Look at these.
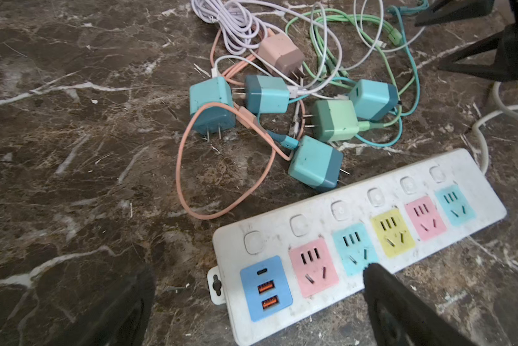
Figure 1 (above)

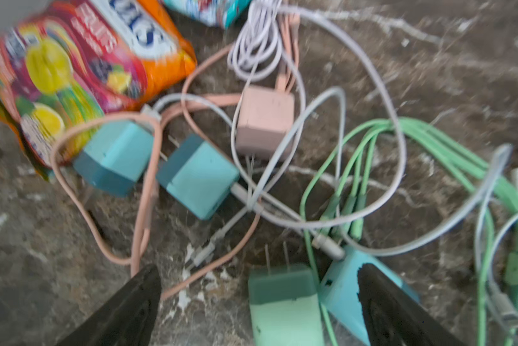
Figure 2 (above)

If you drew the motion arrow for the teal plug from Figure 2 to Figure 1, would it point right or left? Right.
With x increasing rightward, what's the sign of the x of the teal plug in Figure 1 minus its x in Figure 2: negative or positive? Positive.
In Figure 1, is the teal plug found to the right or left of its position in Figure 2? Right.
